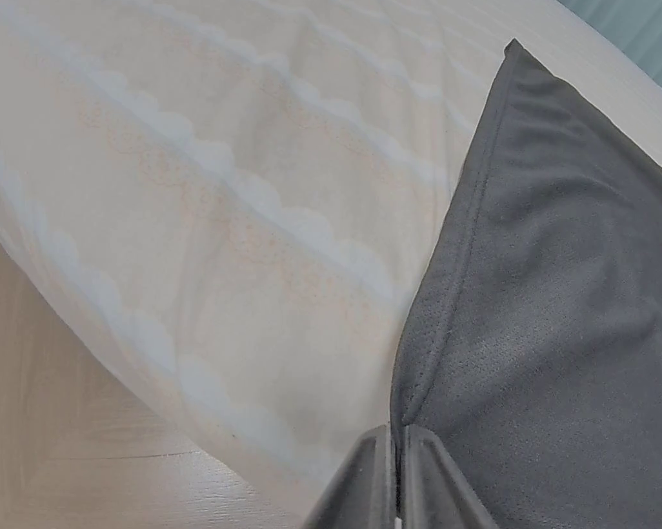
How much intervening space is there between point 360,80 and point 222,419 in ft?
0.686

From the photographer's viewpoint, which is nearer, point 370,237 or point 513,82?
point 370,237

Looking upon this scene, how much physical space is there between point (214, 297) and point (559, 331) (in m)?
0.156

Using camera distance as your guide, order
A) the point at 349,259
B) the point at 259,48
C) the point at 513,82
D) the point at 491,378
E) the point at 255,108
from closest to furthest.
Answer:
the point at 491,378 < the point at 349,259 < the point at 255,108 < the point at 259,48 < the point at 513,82

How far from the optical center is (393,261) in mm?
148

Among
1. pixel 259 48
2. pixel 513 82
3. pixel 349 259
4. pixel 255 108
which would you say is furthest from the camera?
pixel 513 82

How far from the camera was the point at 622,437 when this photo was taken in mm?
119

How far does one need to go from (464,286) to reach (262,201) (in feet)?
0.319

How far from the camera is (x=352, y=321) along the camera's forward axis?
0.132 meters

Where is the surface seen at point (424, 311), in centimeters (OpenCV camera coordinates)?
(3.7, 1.9, 13.0)

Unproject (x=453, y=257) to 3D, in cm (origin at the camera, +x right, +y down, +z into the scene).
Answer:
(5.6, -0.3, 14.5)

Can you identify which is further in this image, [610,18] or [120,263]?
[610,18]

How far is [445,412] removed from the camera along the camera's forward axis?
114mm

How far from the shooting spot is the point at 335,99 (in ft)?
0.630

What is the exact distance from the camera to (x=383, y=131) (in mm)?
188

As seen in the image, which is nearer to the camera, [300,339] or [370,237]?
[300,339]

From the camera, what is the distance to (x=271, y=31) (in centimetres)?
21.5

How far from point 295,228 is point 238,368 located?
0.202 ft

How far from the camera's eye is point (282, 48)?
8.13 inches

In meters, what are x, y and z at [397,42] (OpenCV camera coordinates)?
(0.050, -0.192, 0.252)

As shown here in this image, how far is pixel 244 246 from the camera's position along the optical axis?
138 millimetres

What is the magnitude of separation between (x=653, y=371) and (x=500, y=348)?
0.128 metres

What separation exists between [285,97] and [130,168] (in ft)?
0.302
